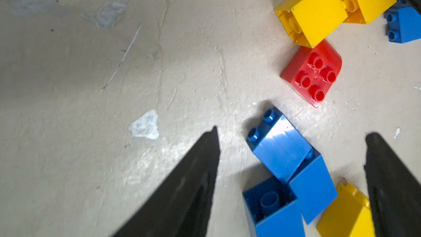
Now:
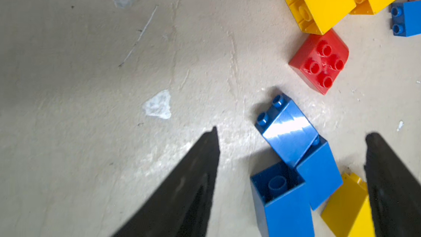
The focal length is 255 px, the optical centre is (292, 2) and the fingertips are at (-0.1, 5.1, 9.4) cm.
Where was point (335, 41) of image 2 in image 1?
[327, 52]
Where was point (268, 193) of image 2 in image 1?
[260, 211]
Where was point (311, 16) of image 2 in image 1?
[300, 28]
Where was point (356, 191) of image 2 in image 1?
[352, 203]
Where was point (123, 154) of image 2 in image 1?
[109, 177]
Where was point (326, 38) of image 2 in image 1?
[318, 50]
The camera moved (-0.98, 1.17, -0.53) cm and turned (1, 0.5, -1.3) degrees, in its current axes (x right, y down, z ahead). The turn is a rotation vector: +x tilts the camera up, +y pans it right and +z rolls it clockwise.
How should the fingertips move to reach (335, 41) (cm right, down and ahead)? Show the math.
Same point in image 1: (327, 52)
Lens distortion: small
Without the rotation = (327, 52) rotated by (-1, -0.5, 1.3) degrees = (324, 57)
Parallax in y = 57 − 41 = 16 px
Pixels from centre = 57 − 2 = 55 px
Depth = (focal length × move down − pixels from centre × move ahead) / parallax = (255 × 1.17 − 55 × (-0.53)) / 16 = (298.35 − (-29.15)) / 16 = 327.5 / 16 = 20.5 cm
Right of the camera ≈ 3.5 cm
Down from the camera ≈ 2.9 cm
Offset = (right, down, depth) − fingertips = (3.5, 2.9, 20.5) − (-0.1, 5.1, 9.4) = (3.6, -2.2, 11.1) cm
Is that point where the fingertips would close? no
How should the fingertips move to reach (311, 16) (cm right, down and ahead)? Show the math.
Same point in image 1: (300, 28)
Lens distortion: small
Without the rotation = (300, 28) rotated by (-1, -0.5, 1.3) degrees = (297, 33)
Parallax in y = 33 − 16 = 17 px
Pixels from centre = 33 − 2 = 31 px
Depth = (focal length × move down − pixels from centre × move ahead) / parallax = (255 × 1.17 − 31 × (-0.53)) / 17 = (298.35 − (-16.43)) / 17 = 314.78 / 17 = 18.5 cm
Right of the camera = (x − centre x) × depth / focal length = (311 − 292) × 18.5 / 255 = 1.4 cm
Down from the camera = (y − centre y) × depth / focal length = (16 − 2) × 18.5 / 255 = 1.0 cm
Offset = (right, down, depth) − fingertips = (1.4, 1.0, 18.5) − (-0.1, 5.1, 9.4) = (1.5, -4.1, 9.1) cm
Is that point where the fingertips would close? no
